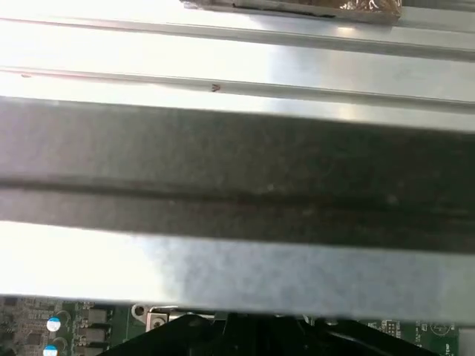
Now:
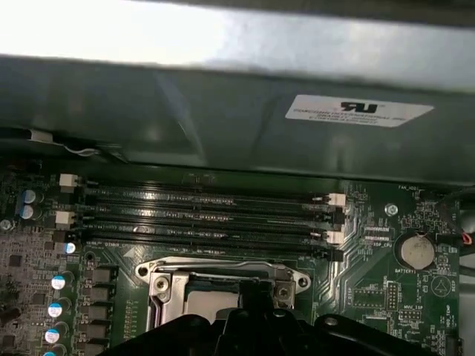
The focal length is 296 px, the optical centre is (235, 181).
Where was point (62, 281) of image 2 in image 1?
[58, 323]
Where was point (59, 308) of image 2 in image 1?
[55, 351]
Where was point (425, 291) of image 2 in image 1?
[424, 329]
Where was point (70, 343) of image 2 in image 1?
out of view
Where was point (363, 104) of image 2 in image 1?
moved
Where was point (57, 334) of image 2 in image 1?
out of view
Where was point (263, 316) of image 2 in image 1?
on the gripper
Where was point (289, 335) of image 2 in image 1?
on the gripper
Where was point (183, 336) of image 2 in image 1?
on the gripper
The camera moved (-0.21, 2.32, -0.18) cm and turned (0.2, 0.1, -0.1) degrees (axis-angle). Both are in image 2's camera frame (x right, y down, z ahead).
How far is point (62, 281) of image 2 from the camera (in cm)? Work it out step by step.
Same point in image 1: (58, 323)
Lens distortion: small
With the camera's turn undone = (58, 323) rotated by (-0.2, -0.1, 0.1) degrees = (57, 324)
Disparity in y = 324 - 281 = 43 px
Pixels from centre = 324 - 181 = 143 px
Depth = (focal length * move down - pixels from centre * move ahead) / disparity = (296 * 2.32 - 143 * (-0.18)) / 43 = (686.72 - (-25.74)) / 43 = 712.46 / 43 = 16.6 cm
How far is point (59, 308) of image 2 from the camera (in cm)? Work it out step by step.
Same point in image 1: (55, 351)
Lens distortion: small
With the camera's turn undone = (55, 351) rotated by (-0.2, -0.1, 0.1) degrees = (54, 352)
Disparity in y = 352 - 308 = 44 px
Pixels from centre = 352 - 181 = 171 px
Depth = (focal length * move down - pixels from centre * move ahead) / disparity = (296 * 2.32 - 171 * (-0.18)) / 44 = (686.72 - (-30.78)) / 44 = 717.5 / 44 = 16.3 cm
